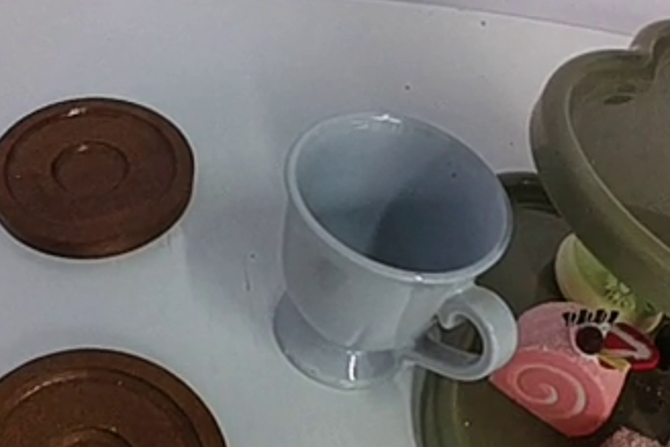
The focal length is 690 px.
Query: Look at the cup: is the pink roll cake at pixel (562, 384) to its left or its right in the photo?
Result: right
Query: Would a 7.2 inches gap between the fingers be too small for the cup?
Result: No.
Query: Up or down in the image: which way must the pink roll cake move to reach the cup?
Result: up
